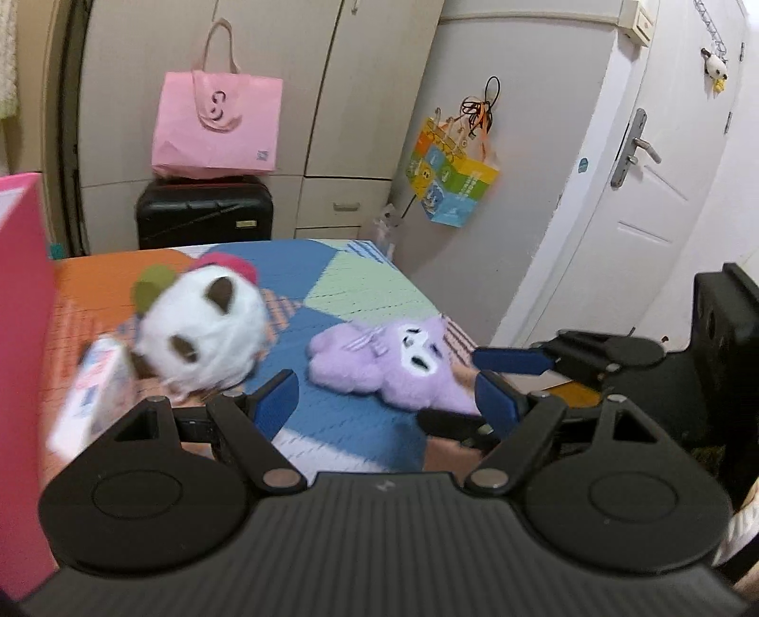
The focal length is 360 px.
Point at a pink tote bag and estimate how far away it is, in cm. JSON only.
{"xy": [217, 123], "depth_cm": 71.2}
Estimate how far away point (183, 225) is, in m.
0.719
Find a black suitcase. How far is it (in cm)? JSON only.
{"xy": [175, 213], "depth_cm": 69.6}
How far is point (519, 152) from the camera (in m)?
0.764
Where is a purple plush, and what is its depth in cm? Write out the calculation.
Position in the image: (399, 360)
Opposite edges: (310, 357), (449, 364)
Size in pixels = sqrt((449 - 310)^2 + (364 - 357)^2) = 139 px
Real size: about 9.3 cm
Depth = focal length * real size / size in pixels = 360 * 9.3 / 139 = 24.1 cm
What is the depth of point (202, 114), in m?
0.687
